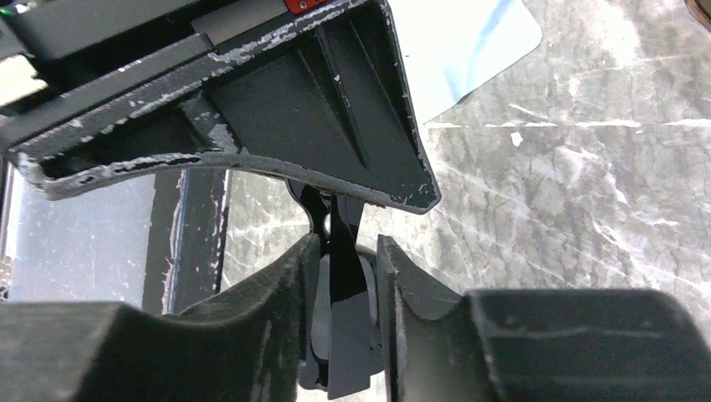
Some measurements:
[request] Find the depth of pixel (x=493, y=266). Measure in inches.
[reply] approximately 9.1 inches
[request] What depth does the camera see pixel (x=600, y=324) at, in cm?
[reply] approximately 3.2 centimeters
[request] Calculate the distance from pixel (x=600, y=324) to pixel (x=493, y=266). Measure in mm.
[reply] approximately 212 millimeters
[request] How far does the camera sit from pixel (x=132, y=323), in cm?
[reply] approximately 3.6 centimeters
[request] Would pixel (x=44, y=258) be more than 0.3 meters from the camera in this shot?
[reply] yes
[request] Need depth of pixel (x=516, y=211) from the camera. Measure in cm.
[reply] approximately 22.8 centimeters
